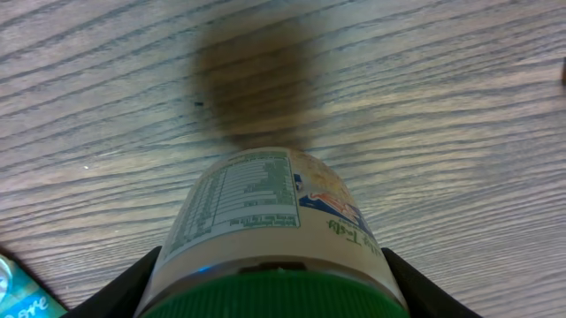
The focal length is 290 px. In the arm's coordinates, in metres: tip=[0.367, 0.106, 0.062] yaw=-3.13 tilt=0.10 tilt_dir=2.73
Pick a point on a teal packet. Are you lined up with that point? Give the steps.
Teal packet: at (26, 301)
Where the gripper would land: (269, 164)
Error right in the picture ≈ -0.148 m
Error up in the picture ≈ -0.081 m
Picture right, in the arm's axes = (cos(yaw), sin(yaw)) = (cos(-3.13), sin(-3.13)) = (-1.000, -0.012)
Picture up, in the arm's axes = (-sin(yaw), cos(yaw)) = (0.012, -1.000)
Move = error right × picture right + error up × picture up = -0.148 × (-1.000, -0.012) + (-0.081) × (0.012, -1.000) = (0.147, 0.083) m
New position = tip + move = (0.367, 0.106) + (0.147, 0.083) = (0.514, 0.189) m
Distance to move = √(0.147² + 0.083²) = 0.169 m
Lined up (within 0.02 m)? 0.169 ≥ 0.02, so no
